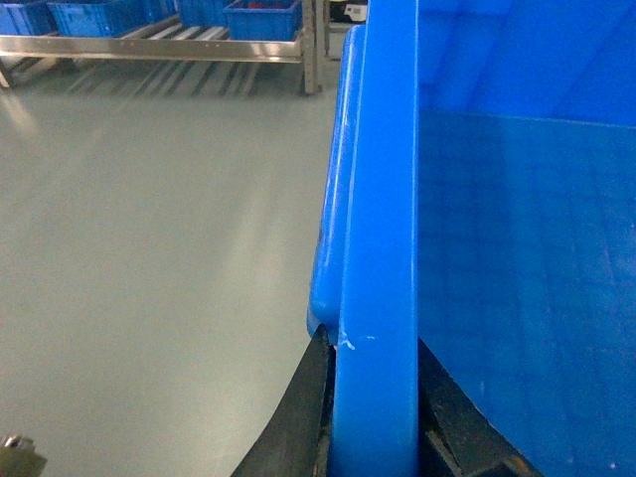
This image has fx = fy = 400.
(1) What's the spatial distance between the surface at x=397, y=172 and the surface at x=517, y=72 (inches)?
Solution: approximately 9.2 inches
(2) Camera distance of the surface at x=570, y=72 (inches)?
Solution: approximately 10.4 inches
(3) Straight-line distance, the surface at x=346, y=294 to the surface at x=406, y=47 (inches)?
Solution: approximately 2.8 inches
